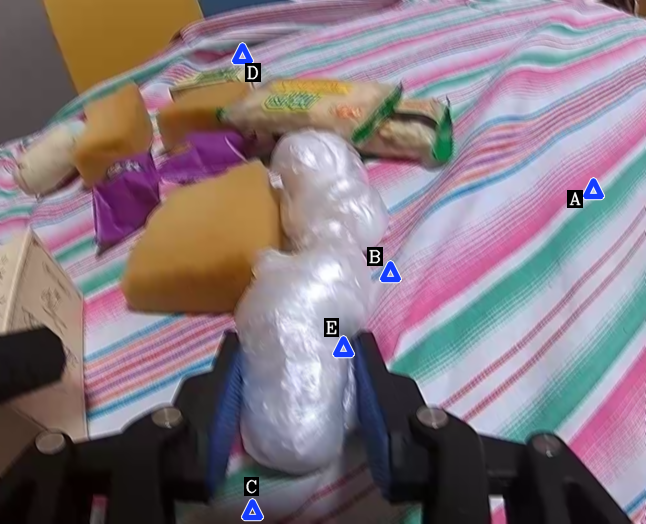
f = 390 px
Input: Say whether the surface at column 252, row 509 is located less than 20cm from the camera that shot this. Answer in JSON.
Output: {"result": true}
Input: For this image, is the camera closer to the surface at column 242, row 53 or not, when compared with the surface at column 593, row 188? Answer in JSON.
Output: {"result": false}
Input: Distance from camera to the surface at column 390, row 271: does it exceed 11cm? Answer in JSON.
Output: {"result": true}
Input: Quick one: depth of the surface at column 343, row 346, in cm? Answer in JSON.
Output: {"result_cm": 10.8}
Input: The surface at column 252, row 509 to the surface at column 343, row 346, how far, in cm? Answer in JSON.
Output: {"result_cm": 5.9}
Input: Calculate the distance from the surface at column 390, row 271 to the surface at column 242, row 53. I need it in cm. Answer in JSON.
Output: {"result_cm": 40.7}
